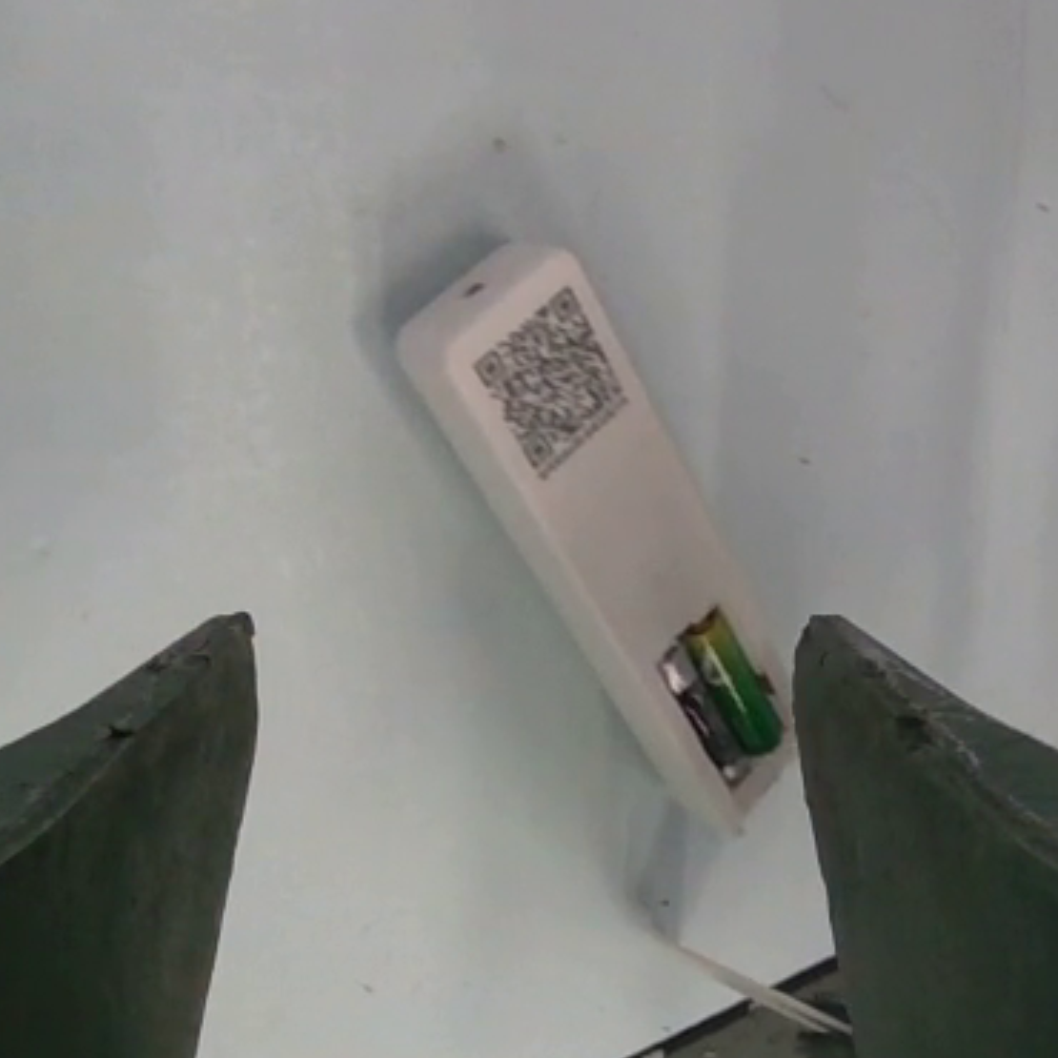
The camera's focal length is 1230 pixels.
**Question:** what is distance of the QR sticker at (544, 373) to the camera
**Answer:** 9.2 inches

